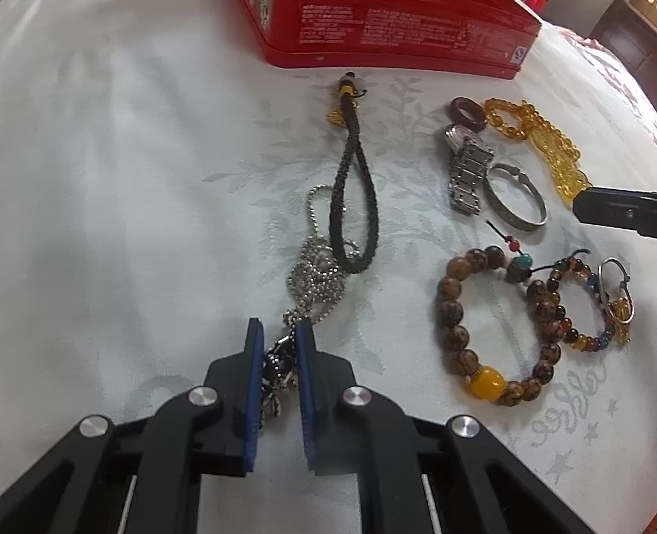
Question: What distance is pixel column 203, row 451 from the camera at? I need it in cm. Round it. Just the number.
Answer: 7

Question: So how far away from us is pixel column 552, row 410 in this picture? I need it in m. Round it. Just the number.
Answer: 0.14

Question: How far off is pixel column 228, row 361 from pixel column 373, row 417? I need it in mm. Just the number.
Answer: 45

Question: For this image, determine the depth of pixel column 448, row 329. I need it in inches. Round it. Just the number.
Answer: 6

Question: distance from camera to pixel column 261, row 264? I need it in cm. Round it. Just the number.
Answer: 14

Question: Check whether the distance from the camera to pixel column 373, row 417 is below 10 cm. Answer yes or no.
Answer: Yes.

